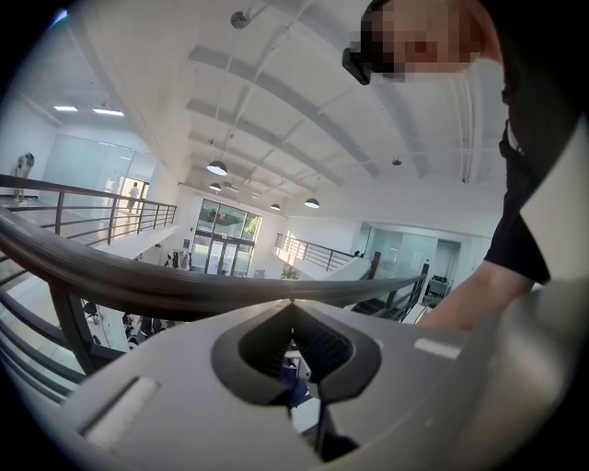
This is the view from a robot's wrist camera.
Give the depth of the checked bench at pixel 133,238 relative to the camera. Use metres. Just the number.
not in this picture

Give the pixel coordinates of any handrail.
184,282

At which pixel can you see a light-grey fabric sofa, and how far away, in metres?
no light-grey fabric sofa in view

